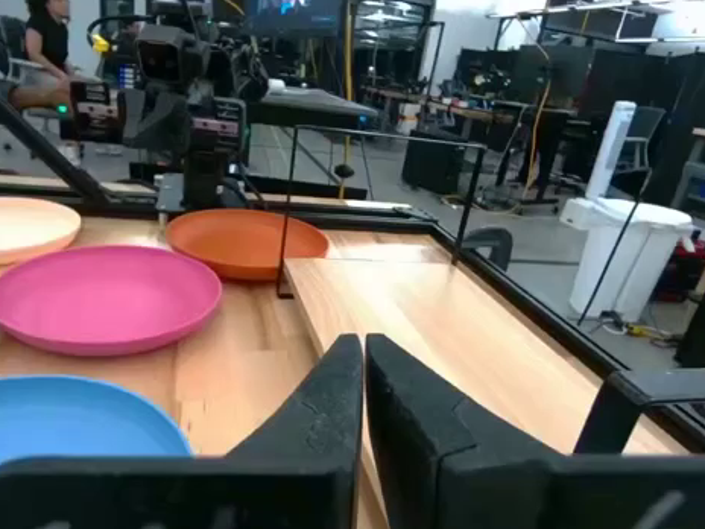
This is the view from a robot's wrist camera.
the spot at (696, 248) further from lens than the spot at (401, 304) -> Yes
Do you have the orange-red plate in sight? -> Yes
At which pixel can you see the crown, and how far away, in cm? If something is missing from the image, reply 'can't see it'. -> can't see it
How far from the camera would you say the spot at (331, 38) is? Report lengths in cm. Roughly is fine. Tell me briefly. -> I'd say 112 centimeters.
